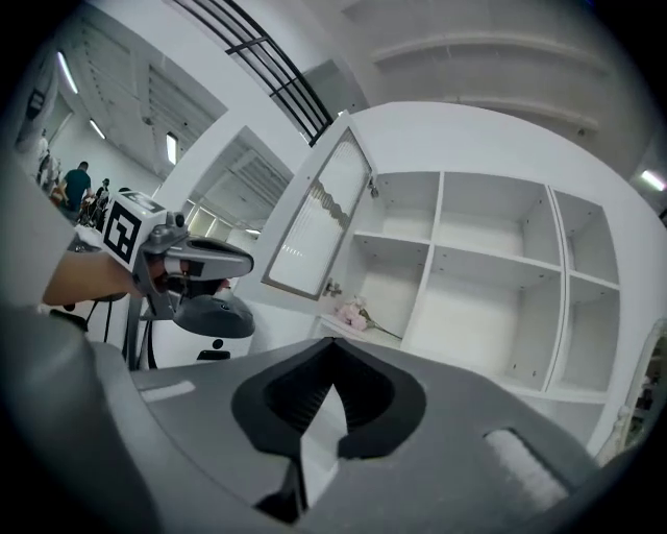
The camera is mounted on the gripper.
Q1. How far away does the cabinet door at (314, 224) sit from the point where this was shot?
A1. 40.5 centimeters

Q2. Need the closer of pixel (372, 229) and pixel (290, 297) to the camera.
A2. pixel (290, 297)

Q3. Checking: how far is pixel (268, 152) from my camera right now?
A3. 129.5 centimeters

